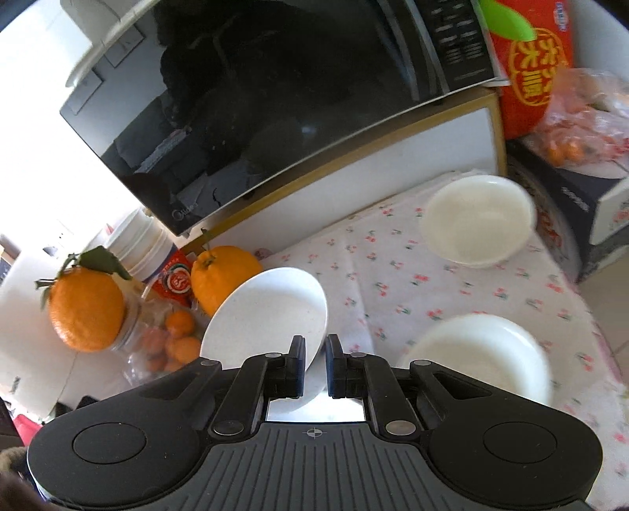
Where along the depth axis is the cherry-print tablecloth at (397, 275), counting from the camera in metres? Answer in JSON.
Answer: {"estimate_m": 0.310}
From the camera, how far is pixel (114, 267) in metres? Answer in JSON.
Answer: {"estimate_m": 0.300}
Depth-wise, how much farther is pixel (301, 299) than pixel (208, 397) in metres? Answer in JSON.
Answer: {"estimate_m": 0.114}
